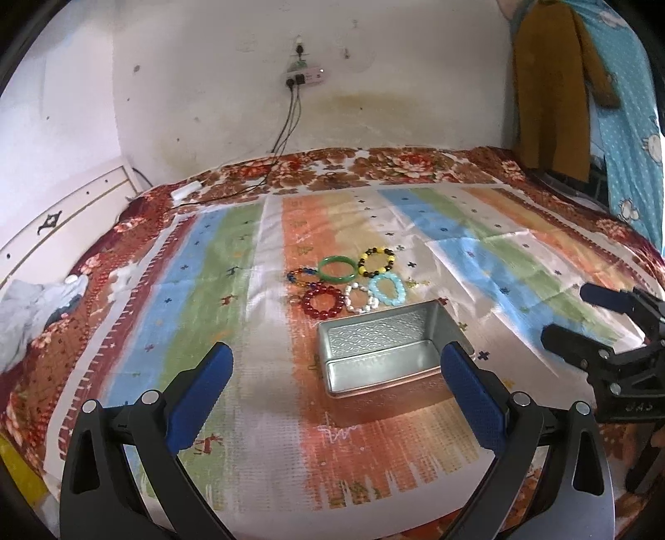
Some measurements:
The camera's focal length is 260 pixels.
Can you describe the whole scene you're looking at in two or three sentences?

I'm looking at a bed with a striped cover laid over a floral one, and a group of beaded bracelets and an open container rests in the middle. Dark gripper fingers show at the lower edge and on the right side of my view. Behind the bed is a pale, stained wall with a power socket and cables, and clothes hang at the upper right.

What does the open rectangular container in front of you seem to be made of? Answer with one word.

Metal

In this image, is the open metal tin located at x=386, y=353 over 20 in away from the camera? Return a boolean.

false

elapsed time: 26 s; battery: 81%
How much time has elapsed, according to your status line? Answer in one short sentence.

The elapsed time is 26 seconds.

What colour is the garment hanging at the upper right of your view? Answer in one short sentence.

The hanging garment is brown.

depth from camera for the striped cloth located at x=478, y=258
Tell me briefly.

The striped cloth located at x=478, y=258 has a depth from the camera of 18.3 in.

